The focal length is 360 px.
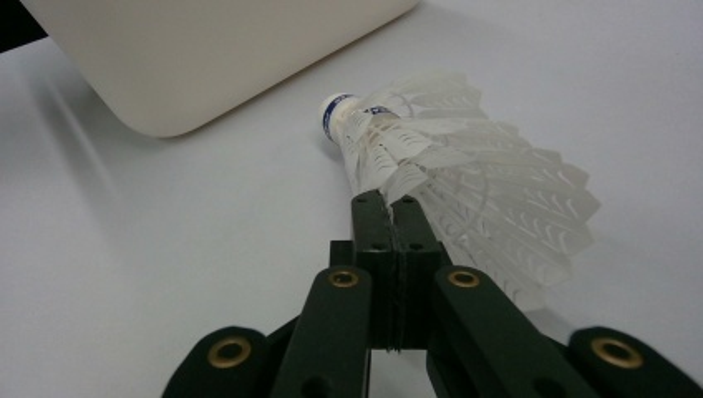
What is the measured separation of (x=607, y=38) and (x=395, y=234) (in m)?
0.230

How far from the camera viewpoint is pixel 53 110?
26.4 centimetres

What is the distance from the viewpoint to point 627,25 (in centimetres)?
23.0

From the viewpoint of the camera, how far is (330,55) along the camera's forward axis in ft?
0.844

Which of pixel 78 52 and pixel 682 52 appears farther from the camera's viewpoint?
pixel 682 52

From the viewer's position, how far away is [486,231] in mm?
117

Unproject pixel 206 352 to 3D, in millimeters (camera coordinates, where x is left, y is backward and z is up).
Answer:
(23, -57, -24)

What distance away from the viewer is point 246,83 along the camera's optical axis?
0.216 metres

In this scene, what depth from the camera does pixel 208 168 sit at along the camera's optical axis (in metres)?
0.196

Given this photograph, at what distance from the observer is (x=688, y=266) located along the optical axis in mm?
125

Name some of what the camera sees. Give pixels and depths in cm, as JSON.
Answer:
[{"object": "shuttlecock", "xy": [448, 174], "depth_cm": 12.0}]

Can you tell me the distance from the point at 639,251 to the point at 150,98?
0.761ft

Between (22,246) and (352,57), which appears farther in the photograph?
(352,57)

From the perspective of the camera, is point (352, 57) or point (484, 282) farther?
point (352, 57)

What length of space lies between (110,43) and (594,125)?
23.4cm

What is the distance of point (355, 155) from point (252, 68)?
0.359 feet

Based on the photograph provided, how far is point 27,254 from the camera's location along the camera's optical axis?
174 millimetres

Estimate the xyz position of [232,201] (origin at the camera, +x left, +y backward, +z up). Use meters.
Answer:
(0.058, -0.177, -0.001)
